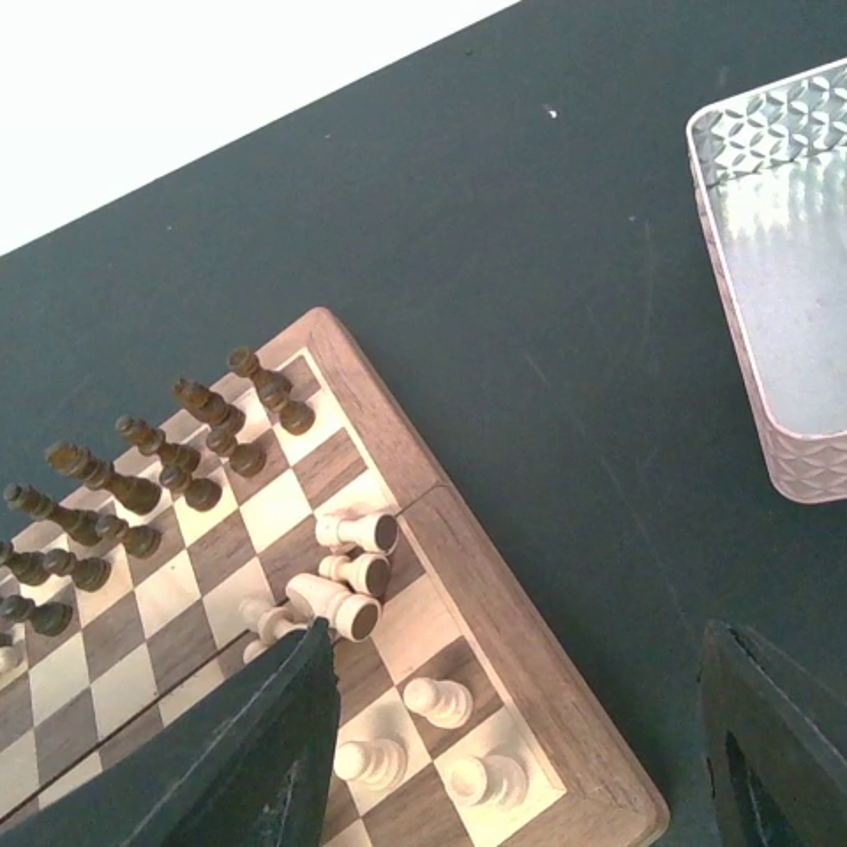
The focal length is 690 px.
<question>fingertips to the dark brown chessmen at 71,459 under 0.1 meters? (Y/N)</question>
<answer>N</answer>
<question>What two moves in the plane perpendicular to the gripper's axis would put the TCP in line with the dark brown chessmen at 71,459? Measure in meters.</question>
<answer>left 0.19, down 0.07</answer>
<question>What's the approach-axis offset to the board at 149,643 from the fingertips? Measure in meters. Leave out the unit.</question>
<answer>0.15</answer>
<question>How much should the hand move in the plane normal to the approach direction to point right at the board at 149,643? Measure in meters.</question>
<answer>left 0.16, down 0.14</answer>
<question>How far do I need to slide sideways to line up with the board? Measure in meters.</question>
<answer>left 0.16</answer>
